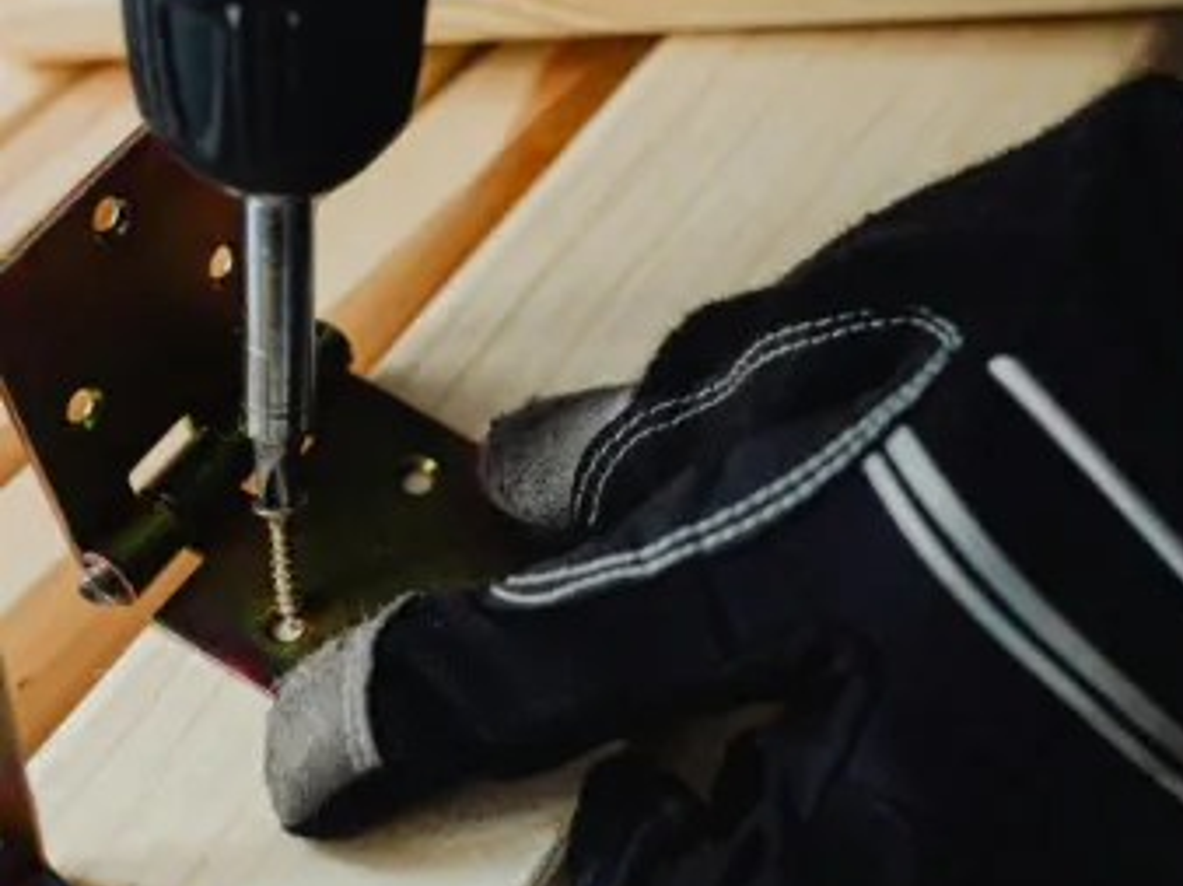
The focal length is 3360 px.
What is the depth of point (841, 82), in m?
0.544
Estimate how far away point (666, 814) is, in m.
0.428
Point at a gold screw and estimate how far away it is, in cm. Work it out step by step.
Position in the image: (285, 583)
Edge pixels: (278, 513), (288, 642)
Apparent span = √((288 − 278)² + (642 − 513)²) = 129 px
True span ≈ 1.8 cm
Depth = focal length × true span ÷ apparent span = 3360 × 1.8 ÷ 129 = 46.9 cm
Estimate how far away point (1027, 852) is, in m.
0.416
